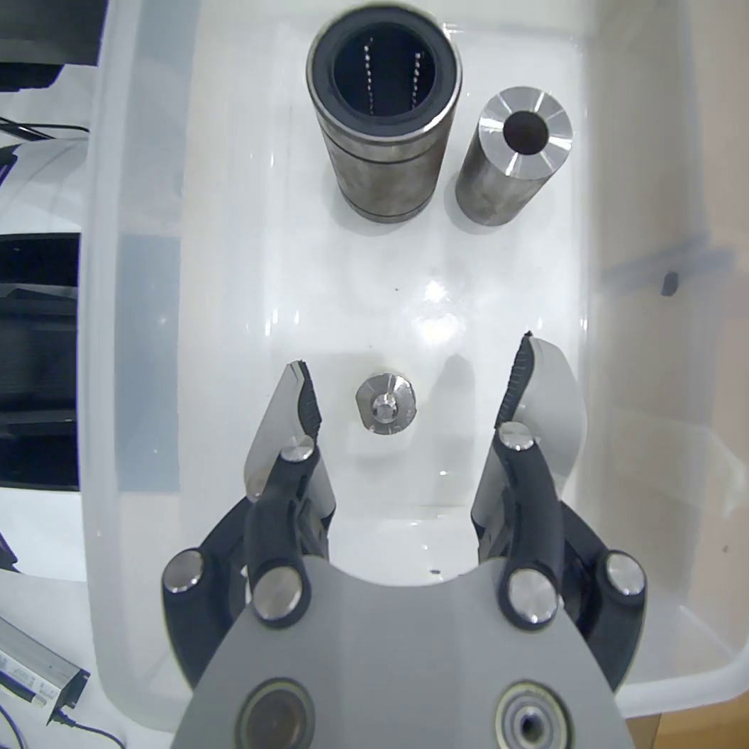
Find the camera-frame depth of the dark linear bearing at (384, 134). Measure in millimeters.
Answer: 107 millimeters
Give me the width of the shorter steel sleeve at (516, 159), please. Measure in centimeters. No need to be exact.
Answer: 4 centimeters
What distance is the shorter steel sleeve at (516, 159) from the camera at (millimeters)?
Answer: 130 millimeters
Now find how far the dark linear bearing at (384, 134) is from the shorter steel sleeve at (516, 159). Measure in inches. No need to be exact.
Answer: 2 inches
